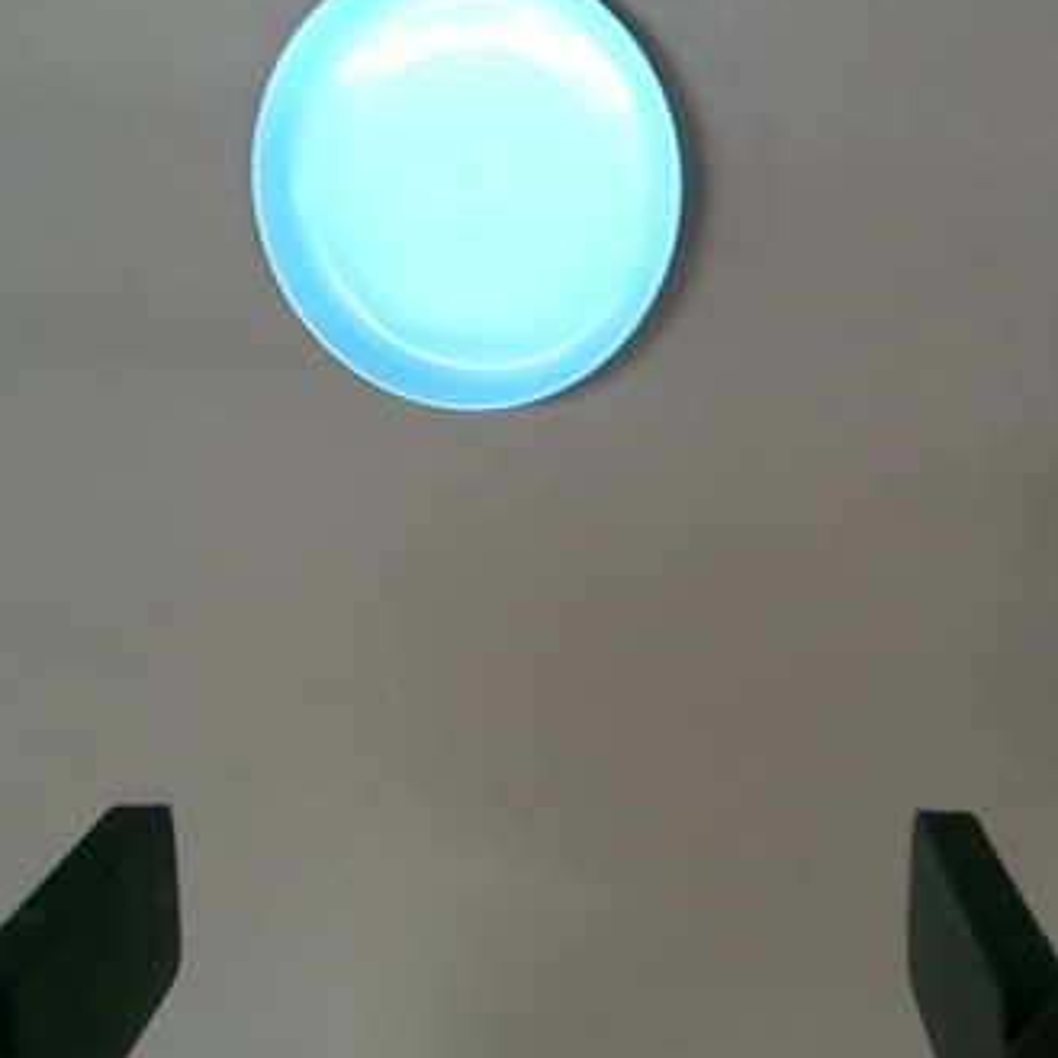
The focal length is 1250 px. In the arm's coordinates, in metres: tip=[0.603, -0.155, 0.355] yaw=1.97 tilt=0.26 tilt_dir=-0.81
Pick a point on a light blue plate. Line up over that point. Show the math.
Light blue plate: pixel (464, 136)
Going straight down, the gripper lands at: (811, 403)
Error right in the image ≈ -0.141 m
Error up in the image ≈ 0.111 m
Image right, in the arm's axes = (cos(yaw), sin(yaw)) = (cos(1.97), sin(1.97)) = (-0.389, 0.921)
Image up, in the arm's axes = (-sin(yaw), cos(yaw)) = (-0.921, -0.389)
Move = error right · image right + error up · image up = -0.141 · (-0.389, 0.921) + 0.111 · (-0.921, -0.389) = (-0.047, -0.173) m
Target = tip + move = (0.603, -0.155) + (-0.047, -0.173) = (0.556, -0.328) m
Length of the move = √((-0.047)² + (-0.173)²) = 0.179 m
Lined up before the move (within 0.02 m)? 0.179 ≥ 0.02, so no
